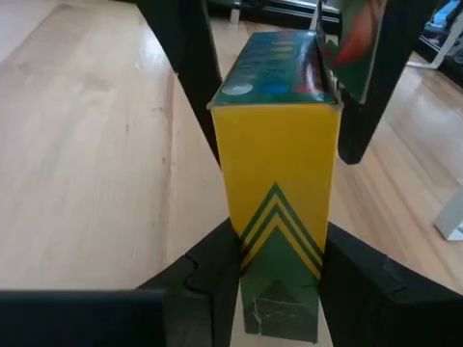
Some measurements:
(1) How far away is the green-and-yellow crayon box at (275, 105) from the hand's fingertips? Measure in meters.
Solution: 0.056
